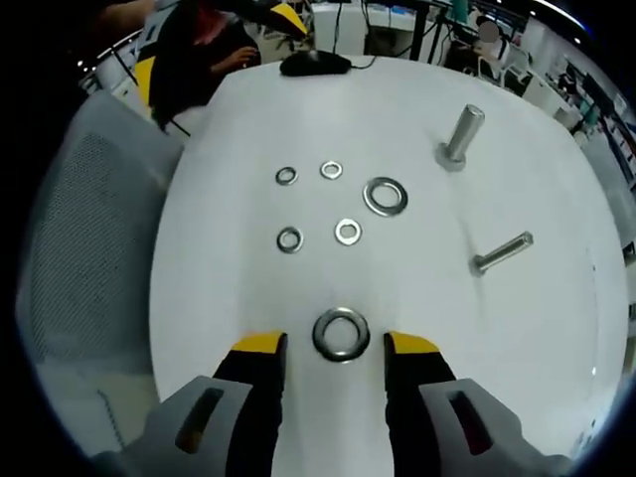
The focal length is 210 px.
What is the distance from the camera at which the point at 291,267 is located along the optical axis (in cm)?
13.8

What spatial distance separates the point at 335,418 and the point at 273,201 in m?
0.162

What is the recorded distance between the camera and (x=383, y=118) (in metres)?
0.195

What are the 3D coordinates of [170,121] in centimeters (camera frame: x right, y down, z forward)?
(-59.4, -46.5, 54.6)

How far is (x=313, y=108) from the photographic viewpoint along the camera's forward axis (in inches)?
8.04

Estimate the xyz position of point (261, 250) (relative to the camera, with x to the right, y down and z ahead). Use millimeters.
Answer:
(-44, 6, 143)

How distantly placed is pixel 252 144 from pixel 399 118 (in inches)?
6.30

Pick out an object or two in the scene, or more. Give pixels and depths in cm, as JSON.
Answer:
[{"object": "large bolt", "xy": [458, 135], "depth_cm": 13.6}, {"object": "thin small bolt", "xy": [502, 252], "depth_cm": 9.9}]

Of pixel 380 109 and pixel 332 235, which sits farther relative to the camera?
pixel 380 109

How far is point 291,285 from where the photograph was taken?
134 mm

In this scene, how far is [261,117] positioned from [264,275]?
18.1cm

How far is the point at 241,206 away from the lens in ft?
0.518

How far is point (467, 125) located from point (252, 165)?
7.41 inches

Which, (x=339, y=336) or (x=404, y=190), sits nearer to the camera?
(x=339, y=336)

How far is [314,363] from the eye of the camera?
11.5cm

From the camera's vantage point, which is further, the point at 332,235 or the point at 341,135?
the point at 341,135

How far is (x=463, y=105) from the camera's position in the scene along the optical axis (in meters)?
0.218

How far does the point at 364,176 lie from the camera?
16.4cm
